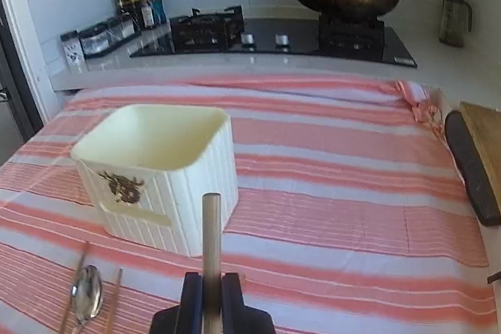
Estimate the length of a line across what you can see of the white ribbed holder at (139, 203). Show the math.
Physical span ≈ 18.4 cm
Edges: (154, 104), (154, 247)
Span in the image = 247 − 104 = 143 px
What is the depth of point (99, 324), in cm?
32.2
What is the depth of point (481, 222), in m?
0.299
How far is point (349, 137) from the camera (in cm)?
51.7
